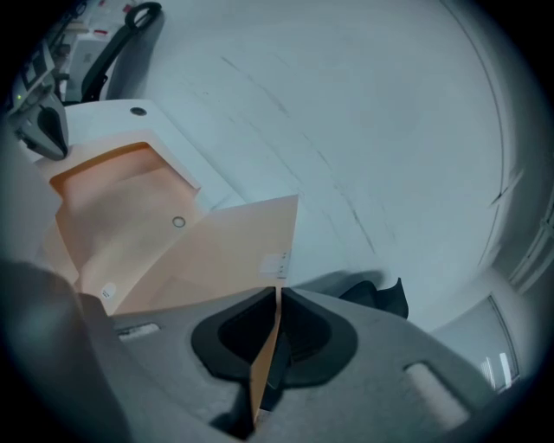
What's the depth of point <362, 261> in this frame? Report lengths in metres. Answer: 0.575m
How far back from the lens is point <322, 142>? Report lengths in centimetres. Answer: 35.4cm
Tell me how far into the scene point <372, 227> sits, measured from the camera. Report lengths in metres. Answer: 0.472m
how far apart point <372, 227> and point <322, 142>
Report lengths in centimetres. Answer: 38.9cm
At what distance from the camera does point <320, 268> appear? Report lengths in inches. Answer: 25.1in
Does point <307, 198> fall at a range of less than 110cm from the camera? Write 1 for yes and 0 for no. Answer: 1
